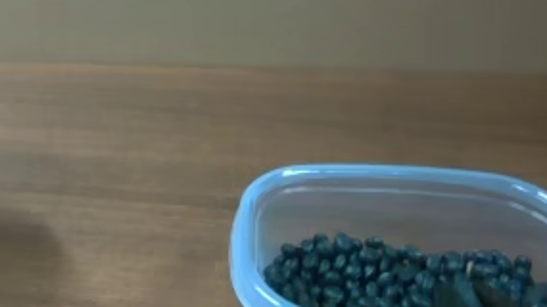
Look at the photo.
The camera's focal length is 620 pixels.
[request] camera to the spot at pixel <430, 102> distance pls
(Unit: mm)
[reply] Roughly 584 millimeters.
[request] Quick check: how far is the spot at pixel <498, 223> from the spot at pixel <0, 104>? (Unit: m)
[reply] Straight line: 0.413 meters.
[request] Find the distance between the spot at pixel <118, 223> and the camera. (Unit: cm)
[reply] Approximately 41.1 centimeters.
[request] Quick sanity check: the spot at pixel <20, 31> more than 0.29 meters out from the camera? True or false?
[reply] true
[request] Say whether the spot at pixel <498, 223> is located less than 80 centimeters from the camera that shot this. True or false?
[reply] true
